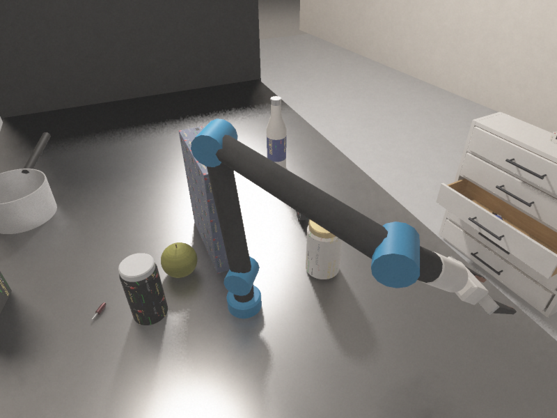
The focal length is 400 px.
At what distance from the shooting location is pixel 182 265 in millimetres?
868

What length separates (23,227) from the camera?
3.406 feet

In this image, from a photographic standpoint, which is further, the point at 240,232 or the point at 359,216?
the point at 240,232

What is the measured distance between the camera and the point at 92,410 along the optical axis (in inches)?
26.42

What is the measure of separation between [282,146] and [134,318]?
2.136 feet

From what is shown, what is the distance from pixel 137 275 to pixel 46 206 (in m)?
0.51

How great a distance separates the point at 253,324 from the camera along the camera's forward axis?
2.643 ft

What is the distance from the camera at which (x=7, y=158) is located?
4.448 ft

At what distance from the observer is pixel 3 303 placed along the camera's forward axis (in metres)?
0.85

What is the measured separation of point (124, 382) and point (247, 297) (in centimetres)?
26.2

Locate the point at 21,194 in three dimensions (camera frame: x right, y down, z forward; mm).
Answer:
(-731, -41, 1151)

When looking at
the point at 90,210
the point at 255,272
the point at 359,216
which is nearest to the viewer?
the point at 359,216

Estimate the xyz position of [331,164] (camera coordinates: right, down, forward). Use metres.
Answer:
(0.170, -0.145, 1.306)

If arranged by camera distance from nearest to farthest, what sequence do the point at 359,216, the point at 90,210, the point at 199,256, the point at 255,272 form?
1. the point at 359,216
2. the point at 255,272
3. the point at 199,256
4. the point at 90,210

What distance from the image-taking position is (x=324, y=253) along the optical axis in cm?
84.9

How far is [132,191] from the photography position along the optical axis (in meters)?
1.19

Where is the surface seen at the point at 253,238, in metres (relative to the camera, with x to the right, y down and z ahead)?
(-0.062, 0.074, 1.016)

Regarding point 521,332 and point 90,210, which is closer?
point 521,332

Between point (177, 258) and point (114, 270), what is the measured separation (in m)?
0.18

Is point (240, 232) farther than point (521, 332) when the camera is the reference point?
No

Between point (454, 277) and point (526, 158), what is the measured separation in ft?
4.26

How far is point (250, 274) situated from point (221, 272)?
172 millimetres

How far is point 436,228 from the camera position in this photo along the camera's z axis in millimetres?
2167
